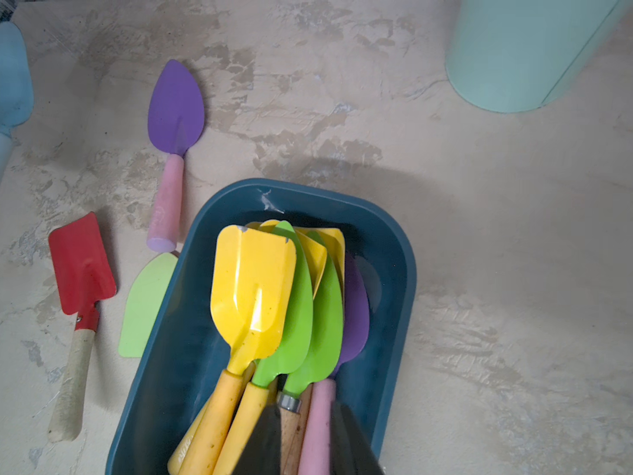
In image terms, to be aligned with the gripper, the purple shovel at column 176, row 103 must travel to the right.
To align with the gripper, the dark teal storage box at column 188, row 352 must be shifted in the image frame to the right.
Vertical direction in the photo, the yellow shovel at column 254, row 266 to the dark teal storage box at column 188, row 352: down.
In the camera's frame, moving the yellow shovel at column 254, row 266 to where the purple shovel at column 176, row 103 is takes 110mm to the left, 170mm up and 122mm forward.
